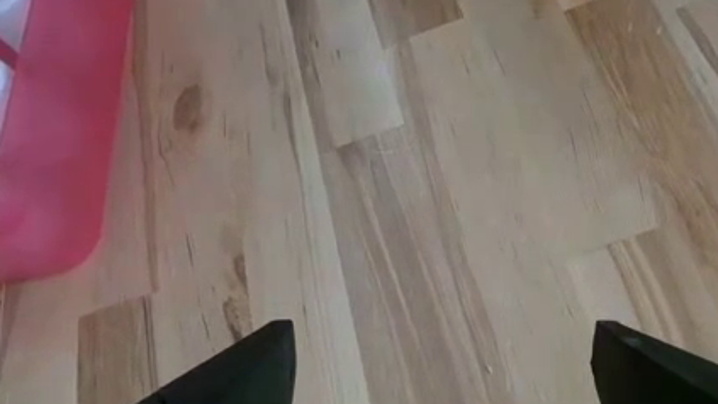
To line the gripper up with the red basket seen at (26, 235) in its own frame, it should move 17.4 centimeters to the left and 2.3 centimeters down.
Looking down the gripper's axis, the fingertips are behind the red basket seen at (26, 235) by 13.1 centimeters.
